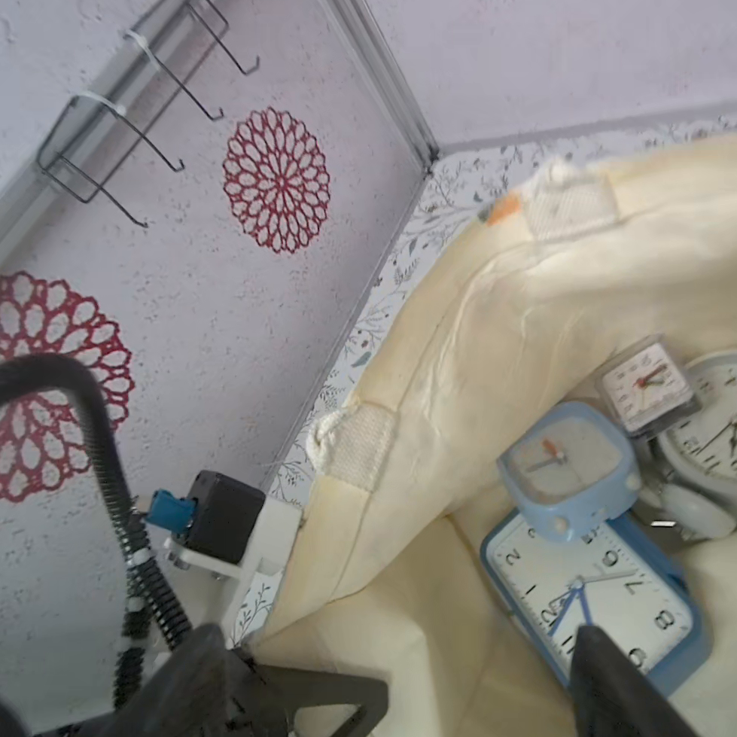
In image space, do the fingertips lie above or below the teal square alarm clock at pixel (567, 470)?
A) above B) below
B) below
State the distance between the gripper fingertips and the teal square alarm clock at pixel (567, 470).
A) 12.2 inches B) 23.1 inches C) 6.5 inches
A) 12.2 inches
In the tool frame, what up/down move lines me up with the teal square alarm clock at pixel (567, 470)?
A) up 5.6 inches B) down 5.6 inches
B) down 5.6 inches
